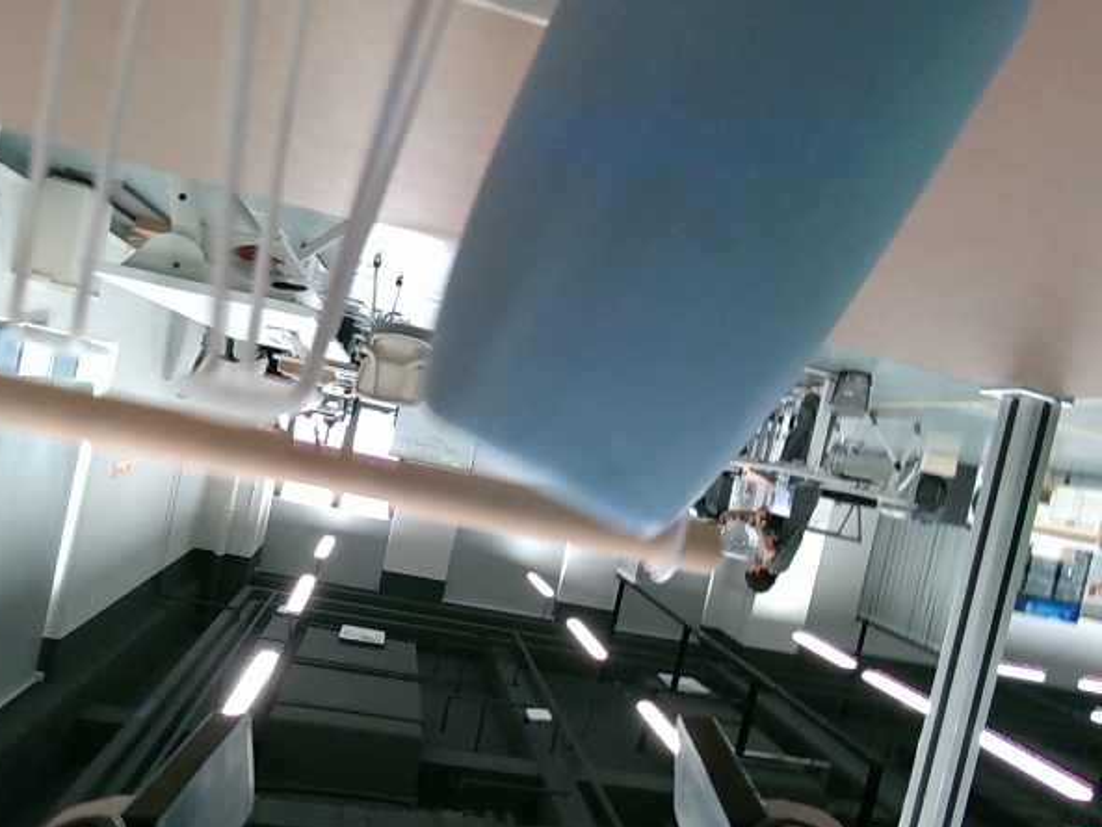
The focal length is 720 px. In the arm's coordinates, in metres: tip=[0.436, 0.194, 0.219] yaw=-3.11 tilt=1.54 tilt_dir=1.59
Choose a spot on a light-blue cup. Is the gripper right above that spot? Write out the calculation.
Light-blue cup: pixel (731, 244)
Going straight down, the gripper lands: above the image
Offset right in the image ≈ 0.026 m
Offset up in the image ≈ 0.035 m (as if seen from straight overhead; perspective puts the point's pixel below the landing spot)
Image right, in the arm's axes = (cos(yaw), sin(yaw)) = (cos(-3.11), sin(-3.11)) = (-1.000, -0.032)
Image up, in the arm's axes = (-sin(yaw), cos(yaw)) = (0.032, -1.000)
Move = offset right · image right + offset up · image up = 0.026 · (-1.000, -0.032) + 0.035 · (0.032, -1.000) = (-0.025, -0.036) m
New position = tip + move = (0.436, 0.194) + (-0.025, -0.036) = (0.411, 0.158) m
Distance to move = √((-0.025)² + (-0.036)²) = 0.044 m
Lined up (within 0.02 m)? 0.044 ≥ 0.02, so no
